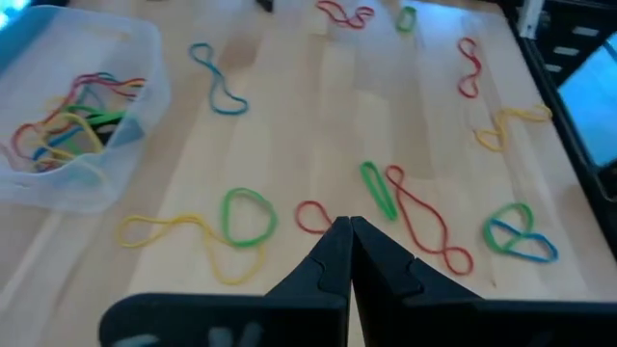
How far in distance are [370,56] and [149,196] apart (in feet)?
1.159

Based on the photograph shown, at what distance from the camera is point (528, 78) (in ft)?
1.571

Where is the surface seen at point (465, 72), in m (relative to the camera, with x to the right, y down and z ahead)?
(0.232, -0.157, 0.468)

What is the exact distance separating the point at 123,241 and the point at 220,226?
84 mm

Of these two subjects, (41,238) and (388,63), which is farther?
(388,63)

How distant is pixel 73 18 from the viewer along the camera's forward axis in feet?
1.391

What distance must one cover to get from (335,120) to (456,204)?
0.169 m

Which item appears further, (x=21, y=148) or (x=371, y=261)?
(x=21, y=148)

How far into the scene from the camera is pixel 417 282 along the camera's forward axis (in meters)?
0.062

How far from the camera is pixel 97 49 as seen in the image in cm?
40.5

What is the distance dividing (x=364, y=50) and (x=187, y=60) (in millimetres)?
255

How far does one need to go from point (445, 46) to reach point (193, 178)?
438 mm

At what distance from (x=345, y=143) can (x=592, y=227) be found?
28.8cm

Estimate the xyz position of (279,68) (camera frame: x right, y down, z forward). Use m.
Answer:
(-0.044, -0.147, 0.425)

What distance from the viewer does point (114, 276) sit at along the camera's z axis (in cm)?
26.2

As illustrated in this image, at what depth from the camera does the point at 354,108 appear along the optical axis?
0.401 metres

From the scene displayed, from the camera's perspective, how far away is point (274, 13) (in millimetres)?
495

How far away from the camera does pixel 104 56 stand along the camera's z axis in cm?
40.0

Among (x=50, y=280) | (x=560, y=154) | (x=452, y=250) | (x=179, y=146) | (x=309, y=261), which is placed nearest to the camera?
(x=309, y=261)

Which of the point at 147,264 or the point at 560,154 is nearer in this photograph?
the point at 147,264

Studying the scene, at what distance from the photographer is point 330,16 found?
0.508 m

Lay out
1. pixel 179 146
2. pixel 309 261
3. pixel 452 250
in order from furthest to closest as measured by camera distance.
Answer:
pixel 179 146 > pixel 452 250 > pixel 309 261

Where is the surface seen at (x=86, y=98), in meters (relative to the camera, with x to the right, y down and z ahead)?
(-0.260, -0.090, 0.357)
